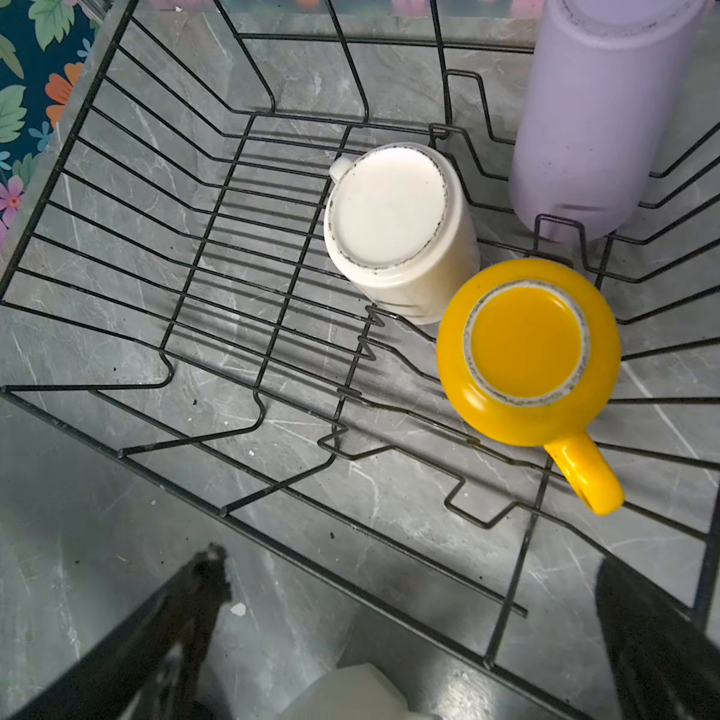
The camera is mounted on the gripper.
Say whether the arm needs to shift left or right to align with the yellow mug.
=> Right.
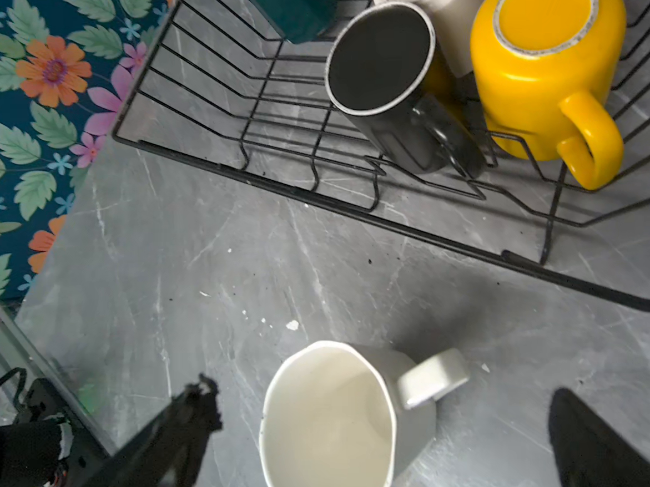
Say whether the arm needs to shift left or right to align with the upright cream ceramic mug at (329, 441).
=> Left.
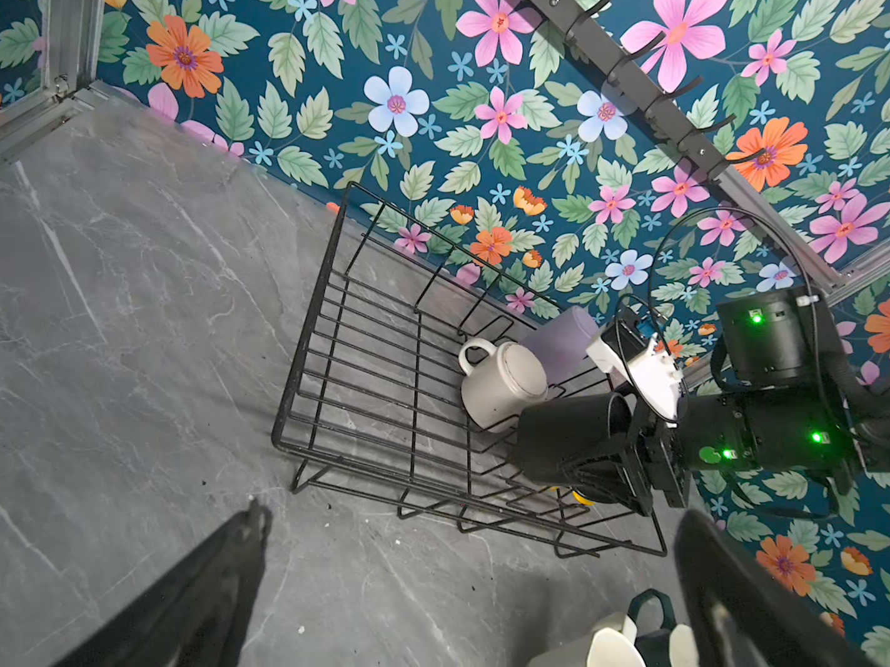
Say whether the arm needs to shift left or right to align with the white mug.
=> Right.
